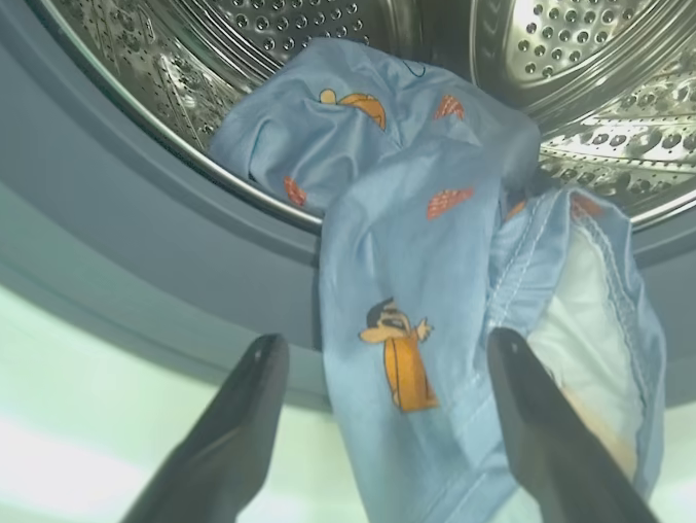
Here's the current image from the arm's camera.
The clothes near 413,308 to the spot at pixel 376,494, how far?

~4.9 cm

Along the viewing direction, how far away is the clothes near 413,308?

~13.8 cm

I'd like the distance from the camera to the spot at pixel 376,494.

~12.9 cm

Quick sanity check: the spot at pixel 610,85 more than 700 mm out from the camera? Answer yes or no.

no

